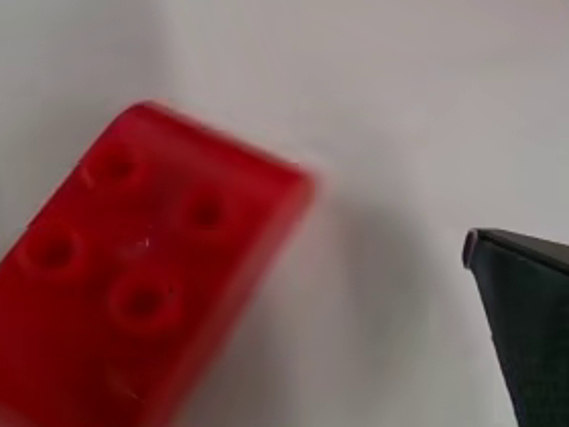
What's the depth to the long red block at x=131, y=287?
0.112 m
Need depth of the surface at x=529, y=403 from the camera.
0.093 m
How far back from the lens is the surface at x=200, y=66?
0.158 m
